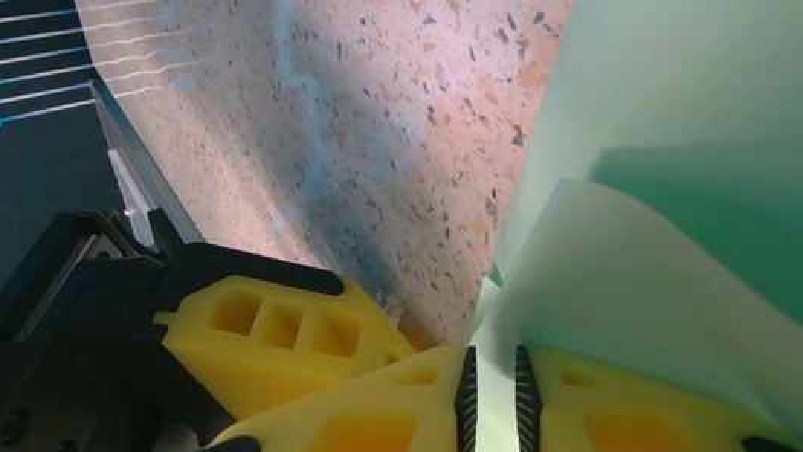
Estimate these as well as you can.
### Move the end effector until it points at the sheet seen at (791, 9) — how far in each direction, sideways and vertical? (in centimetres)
2.8 cm to the right / 5.9 cm up

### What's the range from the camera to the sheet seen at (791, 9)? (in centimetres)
5.7 cm

